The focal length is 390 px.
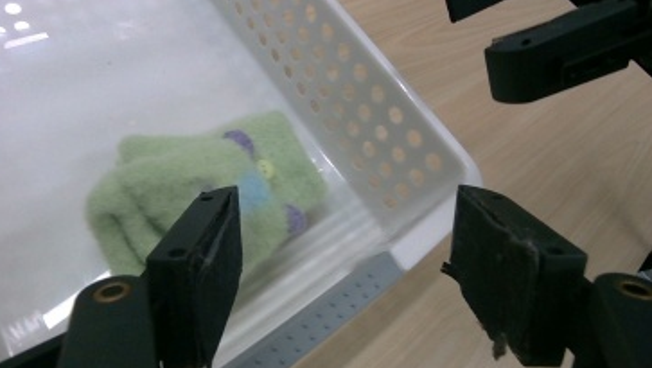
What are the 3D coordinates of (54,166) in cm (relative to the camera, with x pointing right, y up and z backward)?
(-14.4, 1.0, -20.2)

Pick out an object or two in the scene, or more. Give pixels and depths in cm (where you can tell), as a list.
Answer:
- white perforated basket (369,113): 21.4 cm
- folded green fuzzy cloth (198,189)

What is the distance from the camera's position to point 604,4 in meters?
0.122

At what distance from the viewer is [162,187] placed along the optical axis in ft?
0.502

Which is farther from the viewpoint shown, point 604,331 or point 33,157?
point 33,157

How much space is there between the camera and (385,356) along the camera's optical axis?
0.212 metres

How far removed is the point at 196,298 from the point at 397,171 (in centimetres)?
16.1

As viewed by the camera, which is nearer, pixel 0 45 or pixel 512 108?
pixel 0 45

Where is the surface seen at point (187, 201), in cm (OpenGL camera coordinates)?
(-5.6, -0.7, -15.8)

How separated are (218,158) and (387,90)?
0.090 meters

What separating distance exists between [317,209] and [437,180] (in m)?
0.076

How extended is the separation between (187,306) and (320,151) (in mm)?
194

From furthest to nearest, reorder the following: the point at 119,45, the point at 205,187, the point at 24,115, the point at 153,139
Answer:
the point at 119,45 > the point at 24,115 > the point at 153,139 > the point at 205,187

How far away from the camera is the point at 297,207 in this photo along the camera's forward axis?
0.196 metres

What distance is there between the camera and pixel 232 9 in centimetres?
27.2

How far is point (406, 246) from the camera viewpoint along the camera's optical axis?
14.9 centimetres

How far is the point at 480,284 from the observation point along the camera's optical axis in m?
0.086

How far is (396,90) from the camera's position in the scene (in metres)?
0.192
